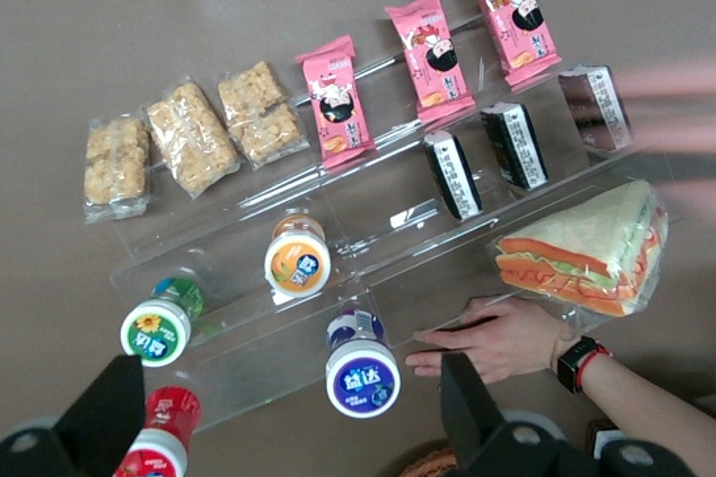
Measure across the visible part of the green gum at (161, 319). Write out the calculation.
True size: about 5.2 cm
Edges: (143, 301), (187, 344)
Apparent size = sqrt((187 - 143)^2 + (344 - 301)^2) = 62 px
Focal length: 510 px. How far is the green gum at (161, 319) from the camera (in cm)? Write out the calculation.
Depth = focal length * true size / apparent size = 510 * 5.2 / 62 = 42.8 cm
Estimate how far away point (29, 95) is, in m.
0.559
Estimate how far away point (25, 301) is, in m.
0.592
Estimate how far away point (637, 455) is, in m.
0.088
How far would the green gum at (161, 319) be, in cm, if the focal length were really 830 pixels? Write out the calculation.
Depth = focal length * true size / apparent size = 830 * 5.2 / 62 = 69.6 cm
